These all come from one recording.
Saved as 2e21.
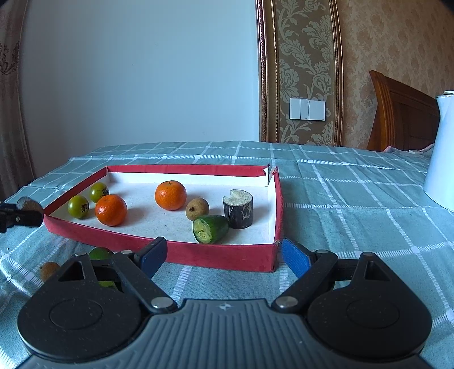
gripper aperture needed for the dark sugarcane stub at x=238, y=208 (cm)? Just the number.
3.4

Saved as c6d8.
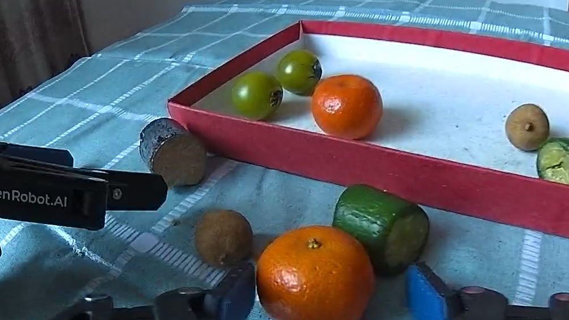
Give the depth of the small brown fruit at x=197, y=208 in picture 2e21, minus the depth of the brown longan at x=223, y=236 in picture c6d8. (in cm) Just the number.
7.4

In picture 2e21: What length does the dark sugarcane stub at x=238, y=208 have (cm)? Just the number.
4.8

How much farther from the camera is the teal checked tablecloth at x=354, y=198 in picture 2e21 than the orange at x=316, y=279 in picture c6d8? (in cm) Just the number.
16.1

